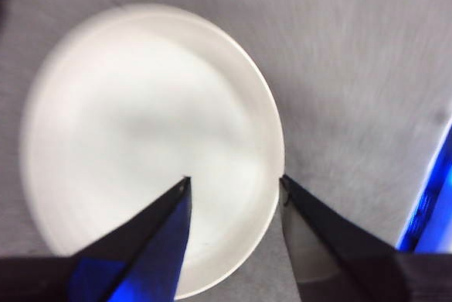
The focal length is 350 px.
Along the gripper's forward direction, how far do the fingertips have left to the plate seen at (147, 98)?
15 cm
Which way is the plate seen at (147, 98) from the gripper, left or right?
left
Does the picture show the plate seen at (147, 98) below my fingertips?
no
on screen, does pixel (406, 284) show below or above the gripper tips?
below
